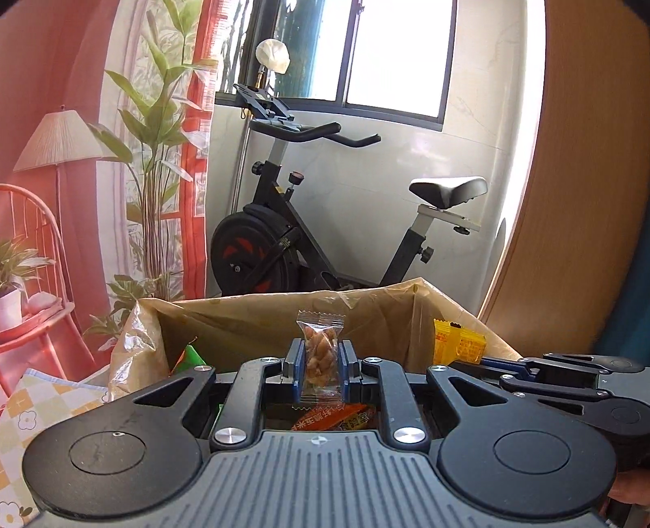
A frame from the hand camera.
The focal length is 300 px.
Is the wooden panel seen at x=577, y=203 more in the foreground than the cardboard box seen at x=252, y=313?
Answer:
No
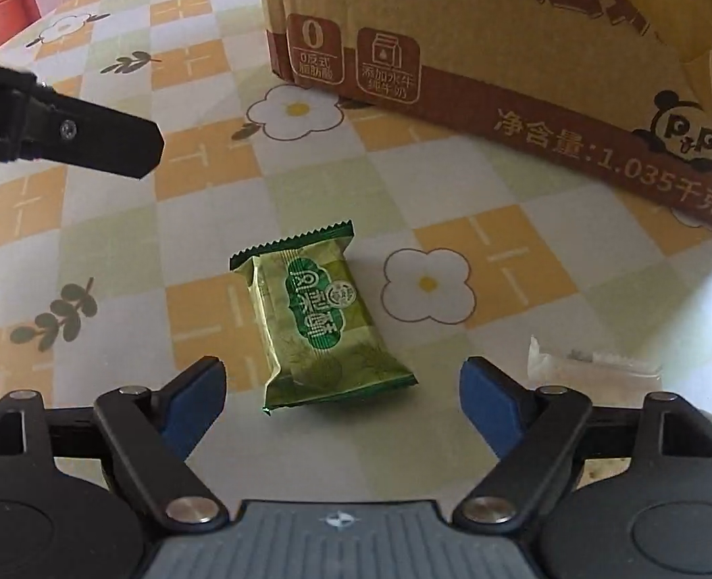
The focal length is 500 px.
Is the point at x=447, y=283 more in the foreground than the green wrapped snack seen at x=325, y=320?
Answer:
No
